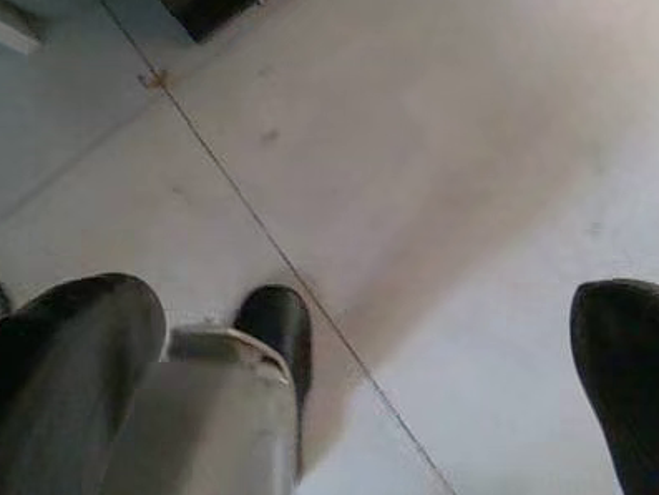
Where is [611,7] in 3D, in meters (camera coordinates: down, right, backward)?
(-0.210, 0.246, -0.600)

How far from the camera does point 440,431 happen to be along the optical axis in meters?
0.62

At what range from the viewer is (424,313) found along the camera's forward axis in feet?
2.01

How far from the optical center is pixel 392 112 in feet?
1.99

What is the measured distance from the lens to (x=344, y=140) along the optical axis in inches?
23.91

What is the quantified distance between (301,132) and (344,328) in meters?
0.18

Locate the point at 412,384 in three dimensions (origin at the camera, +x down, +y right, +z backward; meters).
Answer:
(0.125, 0.075, -0.616)

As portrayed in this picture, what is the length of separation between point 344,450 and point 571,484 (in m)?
0.21

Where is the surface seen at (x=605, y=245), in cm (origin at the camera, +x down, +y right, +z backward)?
(-0.2, 24.3, -60.8)

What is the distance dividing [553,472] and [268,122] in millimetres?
409

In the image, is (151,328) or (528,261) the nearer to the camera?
(151,328)

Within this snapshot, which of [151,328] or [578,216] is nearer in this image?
[151,328]

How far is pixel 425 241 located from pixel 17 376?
55.8 cm

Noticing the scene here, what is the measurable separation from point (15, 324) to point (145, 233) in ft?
1.83

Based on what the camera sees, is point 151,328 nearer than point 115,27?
Yes

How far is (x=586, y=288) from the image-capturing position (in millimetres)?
107

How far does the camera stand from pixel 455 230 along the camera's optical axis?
1.998ft

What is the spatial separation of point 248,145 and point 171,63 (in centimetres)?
10.2

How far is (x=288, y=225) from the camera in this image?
0.61 m

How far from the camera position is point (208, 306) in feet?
2.03

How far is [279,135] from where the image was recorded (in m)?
0.61
